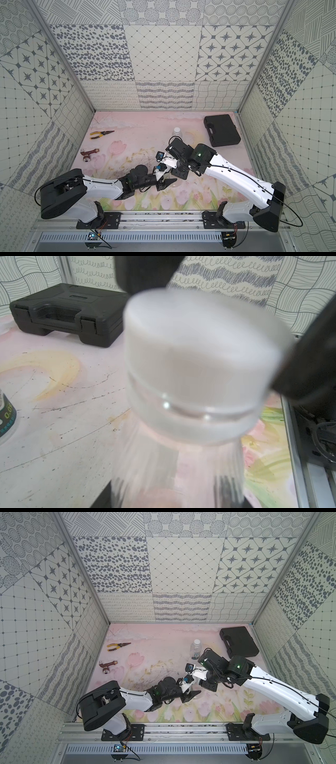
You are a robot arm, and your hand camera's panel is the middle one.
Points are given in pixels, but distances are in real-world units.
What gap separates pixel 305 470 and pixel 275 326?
27.1cm

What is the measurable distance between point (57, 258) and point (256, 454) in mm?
813

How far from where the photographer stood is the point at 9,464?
8.36 inches

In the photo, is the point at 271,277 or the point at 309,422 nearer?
the point at 309,422

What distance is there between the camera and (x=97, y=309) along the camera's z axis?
40.1 cm

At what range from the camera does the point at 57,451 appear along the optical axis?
0.227 m

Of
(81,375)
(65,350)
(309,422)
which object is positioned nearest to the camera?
(309,422)

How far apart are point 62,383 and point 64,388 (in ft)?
0.051

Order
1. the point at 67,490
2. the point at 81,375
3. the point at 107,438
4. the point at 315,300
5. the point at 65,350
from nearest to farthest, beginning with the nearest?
the point at 67,490 → the point at 107,438 → the point at 81,375 → the point at 65,350 → the point at 315,300

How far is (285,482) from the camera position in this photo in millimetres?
218

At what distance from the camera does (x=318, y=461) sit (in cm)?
23.1

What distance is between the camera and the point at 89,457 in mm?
225

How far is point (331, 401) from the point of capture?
0.773 feet

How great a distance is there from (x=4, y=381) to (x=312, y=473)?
49.9 cm

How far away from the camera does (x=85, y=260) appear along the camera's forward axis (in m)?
0.629

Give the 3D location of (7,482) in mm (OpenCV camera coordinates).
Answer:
(-182, 107, 198)

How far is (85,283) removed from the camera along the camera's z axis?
683 millimetres

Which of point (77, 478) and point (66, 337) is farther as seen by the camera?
point (66, 337)

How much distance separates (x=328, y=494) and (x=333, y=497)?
0.011 m

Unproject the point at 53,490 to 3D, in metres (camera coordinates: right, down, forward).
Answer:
(-0.127, 0.114, 0.195)

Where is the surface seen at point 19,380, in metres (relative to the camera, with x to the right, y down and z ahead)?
(-0.265, -0.002, 0.317)

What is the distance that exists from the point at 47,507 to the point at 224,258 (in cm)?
60.2

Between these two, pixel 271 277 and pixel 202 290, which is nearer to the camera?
pixel 271 277
